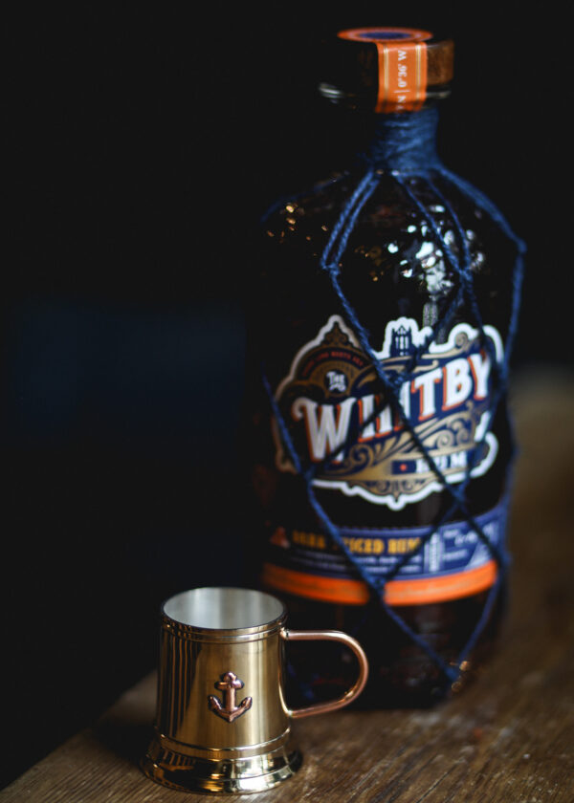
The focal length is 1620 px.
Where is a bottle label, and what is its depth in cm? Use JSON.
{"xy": [384, 555], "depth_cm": 54.4}
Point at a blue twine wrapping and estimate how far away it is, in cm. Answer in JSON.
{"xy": [426, 164], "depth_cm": 55.5}
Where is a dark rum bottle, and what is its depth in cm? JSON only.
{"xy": [359, 411], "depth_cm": 53.6}
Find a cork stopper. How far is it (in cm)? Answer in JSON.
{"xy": [386, 69], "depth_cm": 52.4}
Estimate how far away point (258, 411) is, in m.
0.560
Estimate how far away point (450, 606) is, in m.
0.560
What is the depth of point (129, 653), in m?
0.724
